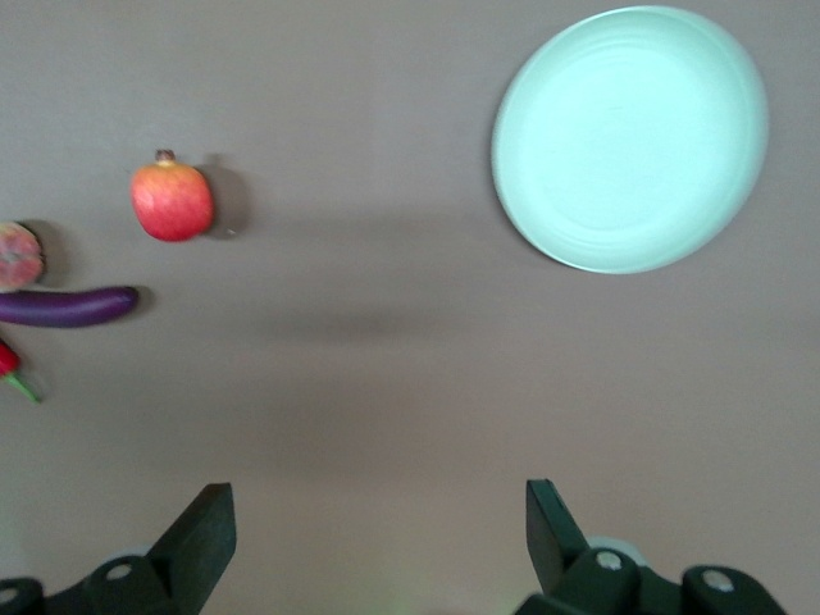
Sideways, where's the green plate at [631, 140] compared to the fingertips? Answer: That's 21.4cm to the right.
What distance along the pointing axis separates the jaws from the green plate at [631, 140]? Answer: About 30.9cm along the axis.
